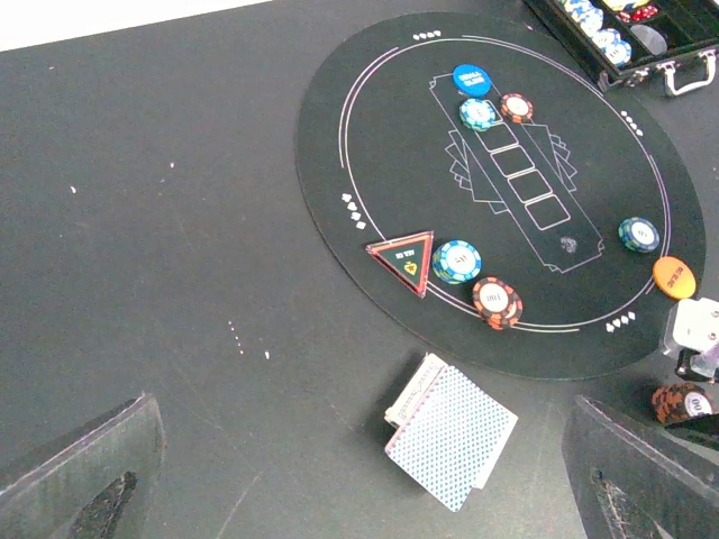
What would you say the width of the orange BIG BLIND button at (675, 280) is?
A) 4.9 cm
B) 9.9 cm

A) 4.9 cm

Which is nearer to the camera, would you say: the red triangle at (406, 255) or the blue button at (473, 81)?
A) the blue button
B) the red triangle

B) the red triangle

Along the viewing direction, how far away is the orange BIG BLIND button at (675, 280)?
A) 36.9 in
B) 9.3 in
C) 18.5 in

C) 18.5 in

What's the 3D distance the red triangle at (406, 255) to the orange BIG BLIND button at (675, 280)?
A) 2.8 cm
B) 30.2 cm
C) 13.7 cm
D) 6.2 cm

B) 30.2 cm

